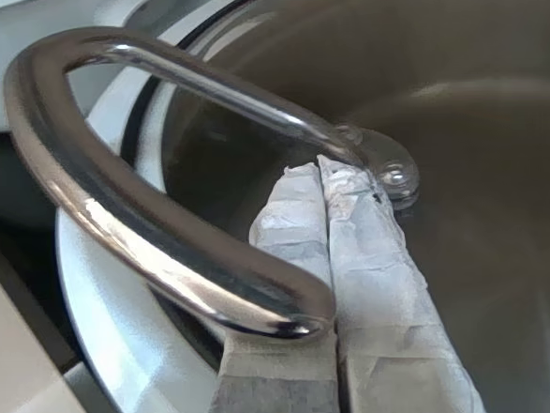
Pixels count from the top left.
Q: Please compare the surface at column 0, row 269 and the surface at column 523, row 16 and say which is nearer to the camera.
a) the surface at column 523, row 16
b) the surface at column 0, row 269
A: a) the surface at column 523, row 16
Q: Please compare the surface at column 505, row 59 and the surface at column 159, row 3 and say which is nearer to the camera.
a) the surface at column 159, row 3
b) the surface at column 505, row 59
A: b) the surface at column 505, row 59
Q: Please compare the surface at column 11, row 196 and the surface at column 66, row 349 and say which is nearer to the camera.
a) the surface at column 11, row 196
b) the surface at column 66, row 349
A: b) the surface at column 66, row 349
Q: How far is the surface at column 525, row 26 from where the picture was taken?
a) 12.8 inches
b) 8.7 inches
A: a) 12.8 inches
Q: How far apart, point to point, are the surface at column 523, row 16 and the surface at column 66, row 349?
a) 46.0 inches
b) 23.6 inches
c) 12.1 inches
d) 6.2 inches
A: c) 12.1 inches
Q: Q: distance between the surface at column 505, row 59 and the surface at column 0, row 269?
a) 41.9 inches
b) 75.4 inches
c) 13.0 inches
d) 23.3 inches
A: c) 13.0 inches
